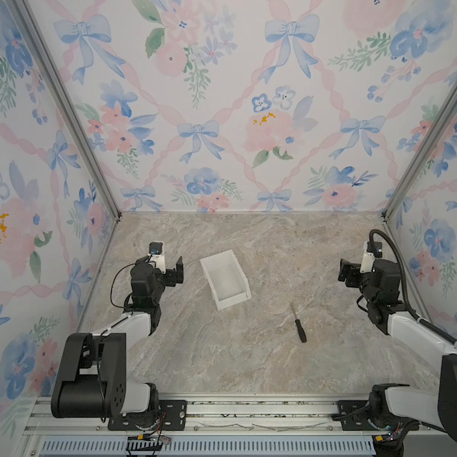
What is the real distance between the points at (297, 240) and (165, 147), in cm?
61.4
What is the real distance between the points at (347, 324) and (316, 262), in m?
0.251
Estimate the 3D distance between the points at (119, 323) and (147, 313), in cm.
9.6
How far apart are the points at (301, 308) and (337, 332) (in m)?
0.131
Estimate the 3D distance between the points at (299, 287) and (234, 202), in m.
0.458
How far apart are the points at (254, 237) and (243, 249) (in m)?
0.075
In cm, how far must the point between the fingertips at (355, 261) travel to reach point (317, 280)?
16.7
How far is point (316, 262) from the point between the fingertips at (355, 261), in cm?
18.8
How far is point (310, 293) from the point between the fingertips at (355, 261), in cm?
18.8
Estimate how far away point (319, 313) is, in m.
0.942
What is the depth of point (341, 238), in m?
1.141
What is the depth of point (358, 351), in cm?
86.6
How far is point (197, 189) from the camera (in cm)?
116.6
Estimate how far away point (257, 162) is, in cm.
107.0
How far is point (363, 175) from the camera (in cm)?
111.4
